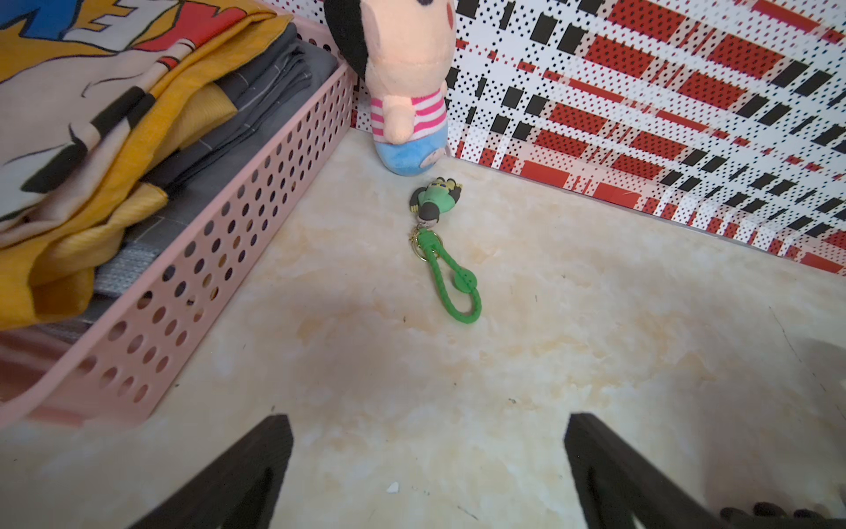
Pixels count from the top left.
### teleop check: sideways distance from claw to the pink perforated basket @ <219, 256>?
12.7 cm to the left or so.

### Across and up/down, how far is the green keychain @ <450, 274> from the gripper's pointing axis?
You'd move 2.1 cm to the right and 4.6 cm down.

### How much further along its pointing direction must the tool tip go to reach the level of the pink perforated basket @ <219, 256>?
10.0 cm forward.

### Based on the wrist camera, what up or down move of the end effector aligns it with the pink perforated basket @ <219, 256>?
Nudge it 0.9 cm up.

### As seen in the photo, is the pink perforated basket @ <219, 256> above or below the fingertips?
In the photo, the pink perforated basket @ <219, 256> is above the fingertips.

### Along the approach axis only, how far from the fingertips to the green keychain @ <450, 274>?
Something like 17.7 cm.

